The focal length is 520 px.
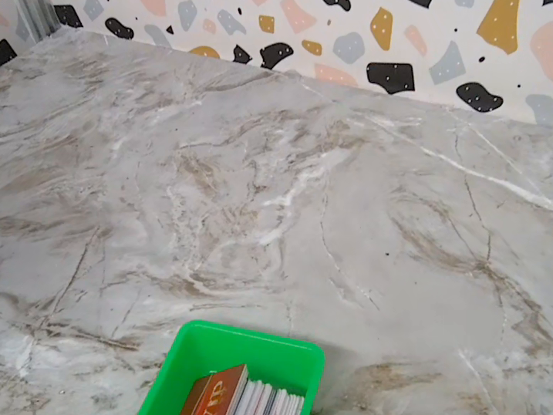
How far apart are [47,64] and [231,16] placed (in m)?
0.249

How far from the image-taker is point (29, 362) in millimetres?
372

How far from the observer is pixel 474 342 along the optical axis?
1.124 feet

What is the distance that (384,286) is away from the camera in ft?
1.268

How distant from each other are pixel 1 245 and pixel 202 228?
0.176 meters

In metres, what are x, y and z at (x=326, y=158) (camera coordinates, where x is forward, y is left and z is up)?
(0.511, -0.050, 0.041)

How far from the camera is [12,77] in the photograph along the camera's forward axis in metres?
0.696

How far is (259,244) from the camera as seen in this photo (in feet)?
1.424

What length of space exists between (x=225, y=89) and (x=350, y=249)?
284 millimetres

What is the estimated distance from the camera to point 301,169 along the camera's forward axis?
0.502 metres

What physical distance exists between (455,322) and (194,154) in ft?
0.988

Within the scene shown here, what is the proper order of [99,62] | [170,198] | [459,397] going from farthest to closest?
[99,62]
[170,198]
[459,397]

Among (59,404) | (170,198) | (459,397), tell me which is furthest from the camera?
(170,198)

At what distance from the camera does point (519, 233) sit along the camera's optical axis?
412mm

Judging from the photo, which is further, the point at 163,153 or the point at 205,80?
the point at 205,80

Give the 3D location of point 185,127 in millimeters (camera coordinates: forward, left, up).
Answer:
(574, 95, 75)

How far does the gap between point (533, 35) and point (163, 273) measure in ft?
1.325

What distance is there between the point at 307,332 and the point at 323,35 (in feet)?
1.215

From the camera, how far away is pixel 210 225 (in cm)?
45.7

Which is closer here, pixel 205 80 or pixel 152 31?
pixel 205 80

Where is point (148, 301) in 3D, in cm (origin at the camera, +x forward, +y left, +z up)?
(40.2, 9.8, -7.0)

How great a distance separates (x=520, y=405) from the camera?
1.001 ft

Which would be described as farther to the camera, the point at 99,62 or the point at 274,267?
the point at 99,62
